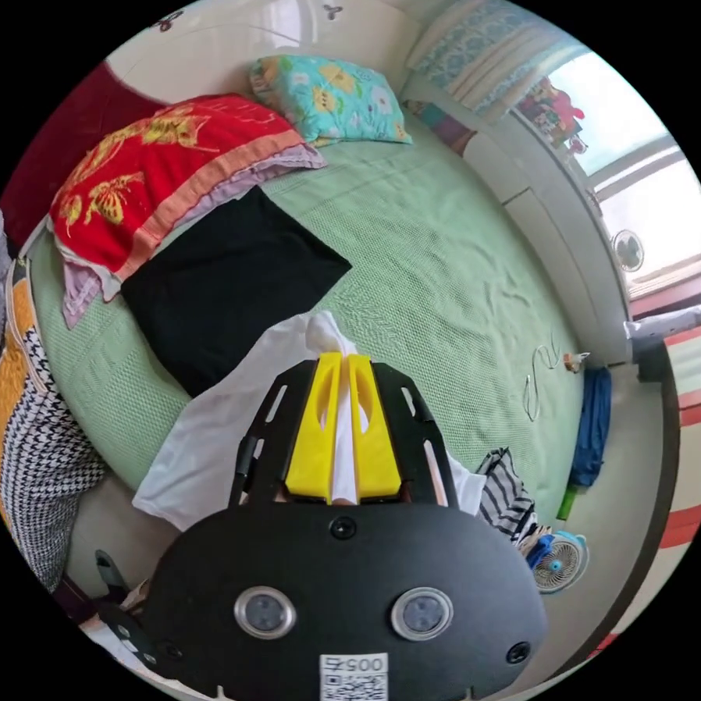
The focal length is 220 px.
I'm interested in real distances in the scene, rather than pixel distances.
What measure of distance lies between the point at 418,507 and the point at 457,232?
62.5 centimetres

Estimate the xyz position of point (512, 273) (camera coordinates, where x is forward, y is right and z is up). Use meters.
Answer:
(0.599, 0.549, 0.268)

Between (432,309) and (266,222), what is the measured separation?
0.319m

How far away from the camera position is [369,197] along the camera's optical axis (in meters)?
0.403

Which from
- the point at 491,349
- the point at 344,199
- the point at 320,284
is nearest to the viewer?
the point at 320,284

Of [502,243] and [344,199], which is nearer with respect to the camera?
[344,199]

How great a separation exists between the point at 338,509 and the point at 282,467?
24 millimetres

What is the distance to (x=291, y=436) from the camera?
71mm

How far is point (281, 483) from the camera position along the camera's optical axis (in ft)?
0.187

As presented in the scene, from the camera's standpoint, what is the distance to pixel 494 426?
15.65 inches

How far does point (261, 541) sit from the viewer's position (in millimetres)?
38

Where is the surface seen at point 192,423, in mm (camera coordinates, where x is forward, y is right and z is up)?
(213, -191, -85)

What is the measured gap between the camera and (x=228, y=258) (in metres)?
0.258

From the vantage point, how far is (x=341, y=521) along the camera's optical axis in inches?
1.77

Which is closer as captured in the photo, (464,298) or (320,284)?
(320,284)

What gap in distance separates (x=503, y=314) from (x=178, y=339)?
69.8 cm

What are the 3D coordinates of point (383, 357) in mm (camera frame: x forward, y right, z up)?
(326, 50, -10)

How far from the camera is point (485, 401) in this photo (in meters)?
0.398

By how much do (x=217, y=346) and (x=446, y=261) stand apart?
1.534 feet

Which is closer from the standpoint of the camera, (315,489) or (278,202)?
(315,489)

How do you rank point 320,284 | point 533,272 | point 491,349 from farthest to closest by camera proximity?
point 533,272 > point 491,349 > point 320,284

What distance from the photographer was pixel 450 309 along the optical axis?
0.403 meters

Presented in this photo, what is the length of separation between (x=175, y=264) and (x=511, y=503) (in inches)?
30.88
